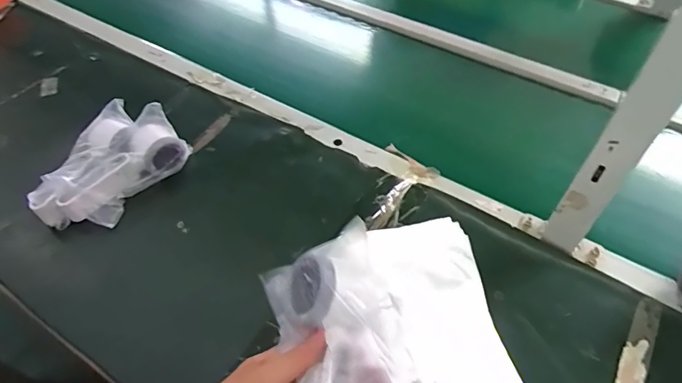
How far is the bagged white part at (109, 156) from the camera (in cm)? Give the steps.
Endpoints: (41, 221), (165, 115)
Real size ≈ 21.9 cm
Size in pixels = √((165 − 41)² + (221 − 115)²) = 163 px
Focal length ≈ 460 px
Depth = focal length × real size ÷ size in pixels = 460 × 21.9 ÷ 163 = 61.8 cm
